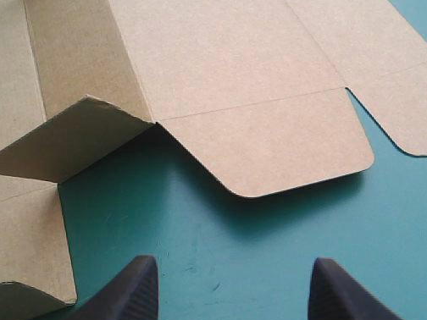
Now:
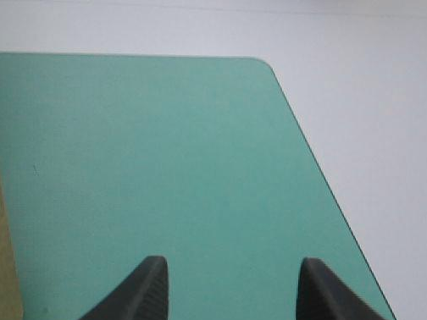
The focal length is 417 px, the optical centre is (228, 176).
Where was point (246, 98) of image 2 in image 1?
out of view
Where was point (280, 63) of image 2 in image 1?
out of view
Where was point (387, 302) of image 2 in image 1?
out of view
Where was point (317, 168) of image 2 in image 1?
out of view
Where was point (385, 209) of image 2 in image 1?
out of view
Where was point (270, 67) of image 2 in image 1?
out of view
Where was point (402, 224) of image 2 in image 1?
out of view
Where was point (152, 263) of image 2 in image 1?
on the gripper
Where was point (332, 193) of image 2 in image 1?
out of view
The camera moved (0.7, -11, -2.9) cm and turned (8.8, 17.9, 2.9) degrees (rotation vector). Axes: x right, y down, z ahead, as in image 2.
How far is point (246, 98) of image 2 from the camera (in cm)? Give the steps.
In image 1: out of view, so can't triangulate
Estimated depth ≈ 64.1 cm
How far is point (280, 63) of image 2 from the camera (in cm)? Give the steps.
In image 1: out of view, so can't triangulate
Estimated depth ≈ 72.2 cm
